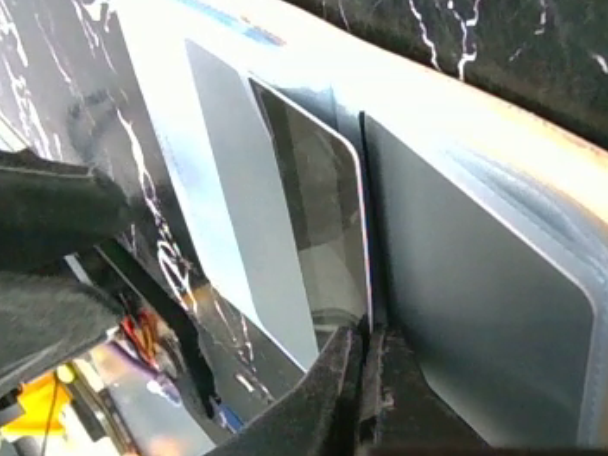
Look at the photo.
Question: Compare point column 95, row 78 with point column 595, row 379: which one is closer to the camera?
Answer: point column 595, row 379

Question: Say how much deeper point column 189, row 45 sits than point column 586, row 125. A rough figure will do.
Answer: approximately 0.07 m

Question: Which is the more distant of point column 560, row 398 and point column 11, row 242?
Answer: point column 11, row 242

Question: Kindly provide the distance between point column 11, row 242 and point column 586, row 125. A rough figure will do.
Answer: approximately 0.13 m

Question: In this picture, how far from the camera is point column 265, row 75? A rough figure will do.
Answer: approximately 0.14 m

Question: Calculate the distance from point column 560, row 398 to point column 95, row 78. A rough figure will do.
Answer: approximately 0.20 m

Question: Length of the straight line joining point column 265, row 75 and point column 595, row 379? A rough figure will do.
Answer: approximately 0.08 m

